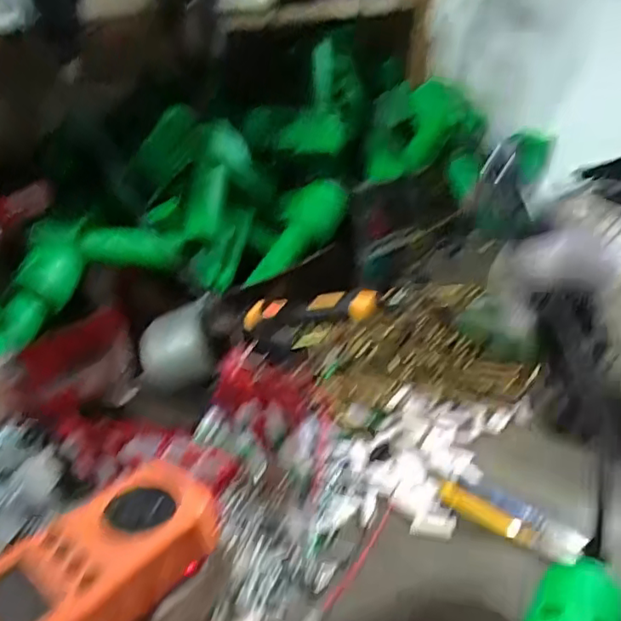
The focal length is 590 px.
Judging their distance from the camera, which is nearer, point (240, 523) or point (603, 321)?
point (603, 321)

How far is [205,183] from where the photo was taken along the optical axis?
2.025 feet

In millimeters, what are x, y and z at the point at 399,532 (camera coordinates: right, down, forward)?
(56, 141, 376)

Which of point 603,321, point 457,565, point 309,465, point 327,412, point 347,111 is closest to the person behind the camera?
point 603,321

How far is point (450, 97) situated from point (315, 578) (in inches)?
20.20

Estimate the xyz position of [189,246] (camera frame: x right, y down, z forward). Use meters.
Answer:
(-0.122, -0.065, 0.596)

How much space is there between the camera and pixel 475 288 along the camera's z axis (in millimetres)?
663

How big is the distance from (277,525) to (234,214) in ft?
1.118

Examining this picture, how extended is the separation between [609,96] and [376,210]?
364mm

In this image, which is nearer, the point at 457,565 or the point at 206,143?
the point at 457,565

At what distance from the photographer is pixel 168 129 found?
0.589 m

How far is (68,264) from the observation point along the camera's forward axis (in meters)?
0.559

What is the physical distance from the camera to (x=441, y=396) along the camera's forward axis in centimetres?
47.3

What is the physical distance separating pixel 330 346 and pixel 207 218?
0.598 ft

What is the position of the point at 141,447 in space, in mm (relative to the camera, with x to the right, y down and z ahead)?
(-116, 94, 407)

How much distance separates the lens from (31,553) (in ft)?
0.962

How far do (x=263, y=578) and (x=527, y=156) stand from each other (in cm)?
63.1

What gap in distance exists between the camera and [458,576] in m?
0.340

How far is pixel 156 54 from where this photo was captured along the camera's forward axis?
61.2cm

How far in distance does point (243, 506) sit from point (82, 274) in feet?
0.979

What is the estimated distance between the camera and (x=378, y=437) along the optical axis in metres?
0.444

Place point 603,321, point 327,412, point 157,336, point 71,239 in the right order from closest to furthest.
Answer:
point 603,321, point 327,412, point 157,336, point 71,239

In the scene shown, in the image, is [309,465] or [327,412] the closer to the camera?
[309,465]
